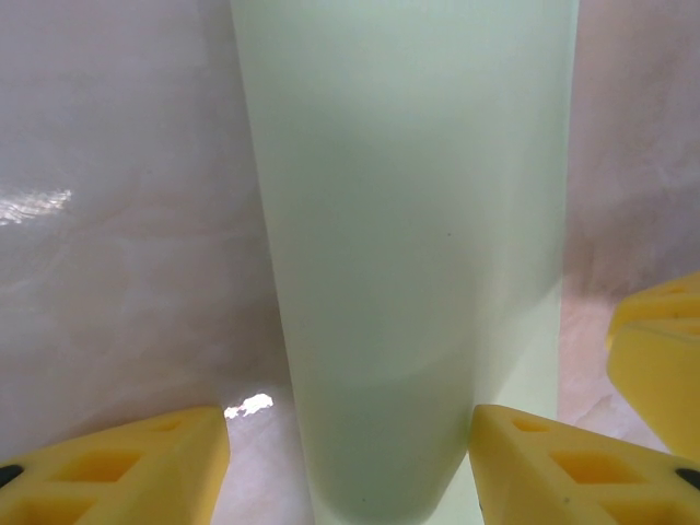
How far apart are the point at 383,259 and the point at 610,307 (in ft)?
0.287

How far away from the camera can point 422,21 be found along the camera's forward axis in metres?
0.086

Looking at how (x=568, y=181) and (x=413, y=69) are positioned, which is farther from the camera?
(x=568, y=181)

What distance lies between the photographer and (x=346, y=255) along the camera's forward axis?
0.091m

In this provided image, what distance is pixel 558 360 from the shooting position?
131mm

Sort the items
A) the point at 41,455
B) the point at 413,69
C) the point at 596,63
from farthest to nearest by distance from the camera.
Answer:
the point at 596,63
the point at 413,69
the point at 41,455

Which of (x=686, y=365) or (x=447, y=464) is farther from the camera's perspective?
(x=447, y=464)

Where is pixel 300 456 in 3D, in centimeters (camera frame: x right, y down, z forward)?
(-1.0, 4.5, 10.2)

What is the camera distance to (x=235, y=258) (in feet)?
0.278

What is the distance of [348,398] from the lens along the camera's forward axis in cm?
9.7

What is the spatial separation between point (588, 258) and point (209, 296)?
10.7cm

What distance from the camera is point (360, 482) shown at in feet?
0.333

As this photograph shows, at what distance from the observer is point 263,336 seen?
0.091 meters

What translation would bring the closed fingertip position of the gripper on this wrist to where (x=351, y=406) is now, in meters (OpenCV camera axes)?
(0.001, -0.002, 0.004)

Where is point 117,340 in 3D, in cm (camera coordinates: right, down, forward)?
(-4.2, 1.4, 8.0)

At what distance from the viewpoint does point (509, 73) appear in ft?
0.319

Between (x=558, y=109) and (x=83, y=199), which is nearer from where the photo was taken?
(x=83, y=199)

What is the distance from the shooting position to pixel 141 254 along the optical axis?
0.255 feet

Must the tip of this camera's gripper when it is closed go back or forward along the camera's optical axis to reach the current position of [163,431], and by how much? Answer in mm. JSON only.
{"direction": "back", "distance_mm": 18}

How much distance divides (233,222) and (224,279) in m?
0.011

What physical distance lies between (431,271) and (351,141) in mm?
35

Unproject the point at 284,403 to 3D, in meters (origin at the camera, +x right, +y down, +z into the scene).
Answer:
(-0.013, 0.031, 0.097)

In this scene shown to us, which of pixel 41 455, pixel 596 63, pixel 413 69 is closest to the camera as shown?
pixel 41 455

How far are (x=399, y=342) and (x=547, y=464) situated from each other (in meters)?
0.040

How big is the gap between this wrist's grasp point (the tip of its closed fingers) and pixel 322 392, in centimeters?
0.9

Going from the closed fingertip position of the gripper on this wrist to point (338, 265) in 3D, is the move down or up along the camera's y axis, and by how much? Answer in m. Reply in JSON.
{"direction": "up", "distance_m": 0.034}

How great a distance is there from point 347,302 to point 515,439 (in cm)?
4.1
